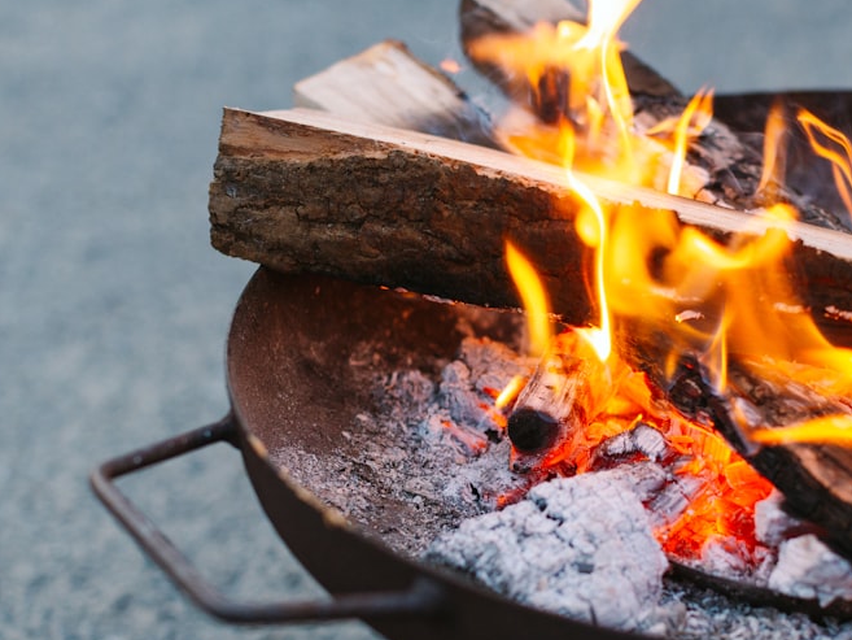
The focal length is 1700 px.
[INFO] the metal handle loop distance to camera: 737 millimeters
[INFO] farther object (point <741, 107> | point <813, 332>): Point <741, 107>
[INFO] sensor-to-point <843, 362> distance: 908 millimeters
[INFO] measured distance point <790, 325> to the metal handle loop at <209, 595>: 345 millimeters
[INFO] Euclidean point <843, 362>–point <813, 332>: 23 millimeters
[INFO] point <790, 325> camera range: 905 millimeters
